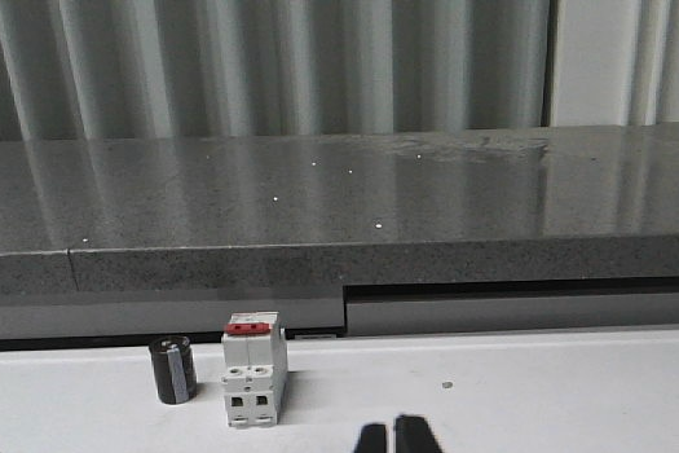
The white breaker seen at (254, 381) — depth (cm)? 44.4
What is the distance between the camera and the dark cylinder (cm)? 47.8
how long is the thing, the dark cylinder
(Unit: cm) 5.1
